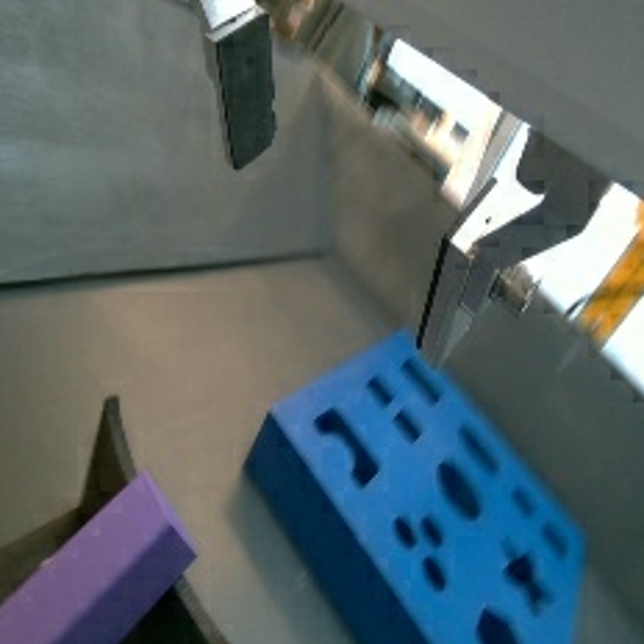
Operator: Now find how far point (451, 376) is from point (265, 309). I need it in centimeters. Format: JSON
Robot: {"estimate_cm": 24.7}
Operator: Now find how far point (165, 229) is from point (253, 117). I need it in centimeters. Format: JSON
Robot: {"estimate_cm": 28.6}
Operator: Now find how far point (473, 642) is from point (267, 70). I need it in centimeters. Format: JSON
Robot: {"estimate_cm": 27.1}
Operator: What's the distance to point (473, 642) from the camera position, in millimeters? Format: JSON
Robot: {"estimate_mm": 270}
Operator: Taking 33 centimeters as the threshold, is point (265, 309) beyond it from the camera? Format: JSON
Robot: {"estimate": true}
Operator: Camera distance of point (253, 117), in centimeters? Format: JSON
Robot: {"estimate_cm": 15.7}
